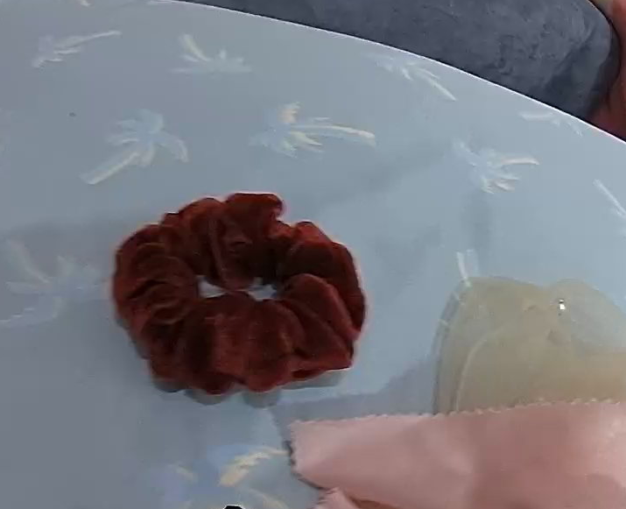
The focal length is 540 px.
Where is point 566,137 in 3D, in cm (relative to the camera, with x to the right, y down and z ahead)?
(15.1, -7.8, 30.2)

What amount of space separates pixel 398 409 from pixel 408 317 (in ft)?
0.123

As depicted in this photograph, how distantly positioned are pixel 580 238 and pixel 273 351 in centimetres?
17.2

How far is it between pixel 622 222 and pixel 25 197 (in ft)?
0.962

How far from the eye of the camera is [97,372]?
16.0 centimetres

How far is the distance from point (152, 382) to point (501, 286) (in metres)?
0.139

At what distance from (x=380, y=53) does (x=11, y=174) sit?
0.217 meters

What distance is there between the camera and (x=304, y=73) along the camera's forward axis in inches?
11.17

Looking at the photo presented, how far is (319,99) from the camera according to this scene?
0.884 feet

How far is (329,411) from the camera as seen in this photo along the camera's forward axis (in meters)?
0.163

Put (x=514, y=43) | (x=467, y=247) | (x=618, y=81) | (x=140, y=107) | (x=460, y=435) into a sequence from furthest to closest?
(x=618, y=81) > (x=514, y=43) > (x=140, y=107) > (x=467, y=247) > (x=460, y=435)

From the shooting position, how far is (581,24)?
534 millimetres

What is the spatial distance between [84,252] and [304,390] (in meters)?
0.097

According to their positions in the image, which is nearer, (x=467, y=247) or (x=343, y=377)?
(x=343, y=377)

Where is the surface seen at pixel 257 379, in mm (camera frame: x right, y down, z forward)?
(-16, 34, 148)

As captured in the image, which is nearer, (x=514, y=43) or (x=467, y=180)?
(x=467, y=180)

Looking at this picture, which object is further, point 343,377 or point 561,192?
point 561,192

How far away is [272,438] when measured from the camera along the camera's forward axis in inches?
6.08

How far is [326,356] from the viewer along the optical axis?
154 millimetres

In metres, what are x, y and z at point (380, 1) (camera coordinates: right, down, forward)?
(0.047, -0.231, 0.450)

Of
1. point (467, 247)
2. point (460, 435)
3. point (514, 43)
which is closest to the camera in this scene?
point (460, 435)

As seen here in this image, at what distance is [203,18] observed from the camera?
311 millimetres

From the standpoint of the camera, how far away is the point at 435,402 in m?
0.171
